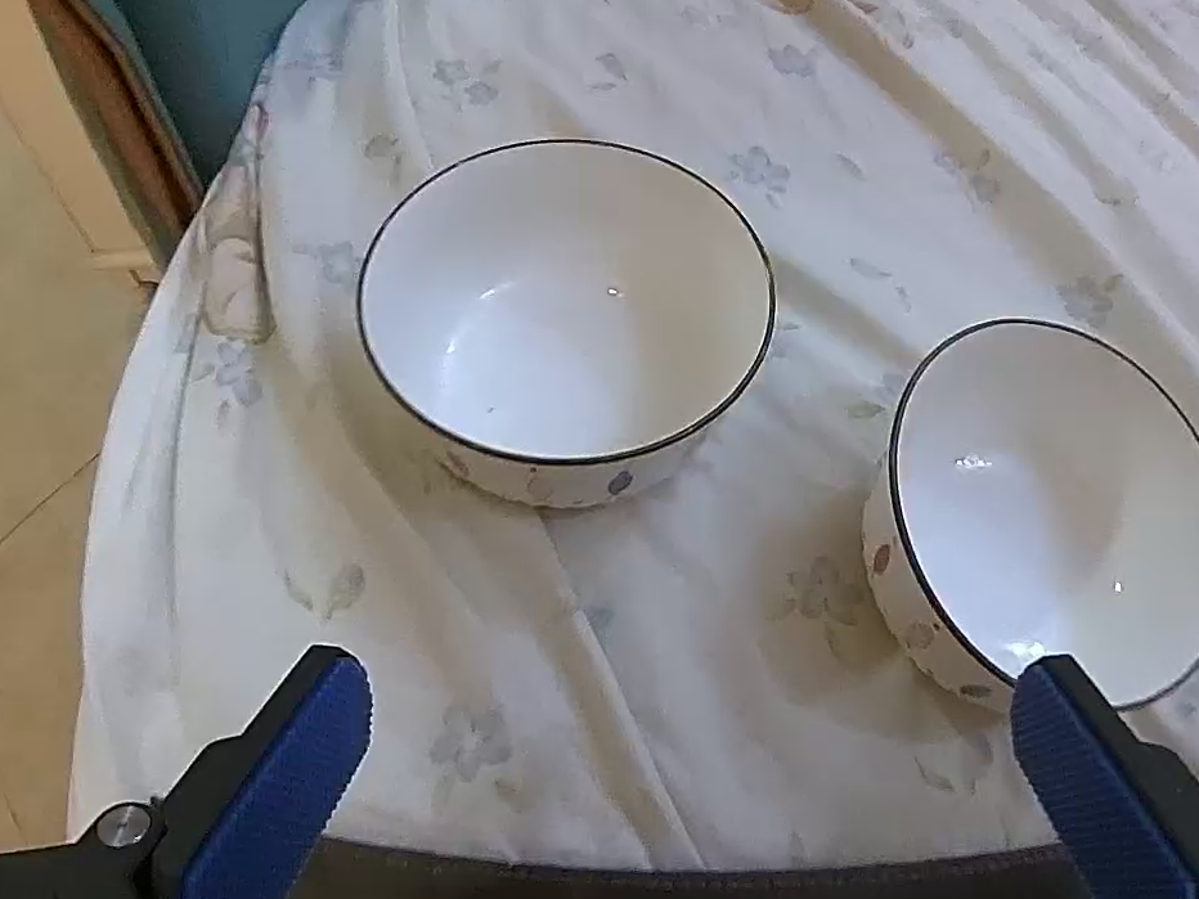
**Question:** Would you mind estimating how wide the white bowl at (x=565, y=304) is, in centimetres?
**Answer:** approx. 11.5 centimetres

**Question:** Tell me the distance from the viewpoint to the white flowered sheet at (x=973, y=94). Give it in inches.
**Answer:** approx. 13.1 inches

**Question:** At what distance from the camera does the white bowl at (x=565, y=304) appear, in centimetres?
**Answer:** approx. 26.1 centimetres

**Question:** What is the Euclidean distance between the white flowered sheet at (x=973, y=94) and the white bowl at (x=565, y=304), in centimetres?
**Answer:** approx. 22.3 centimetres

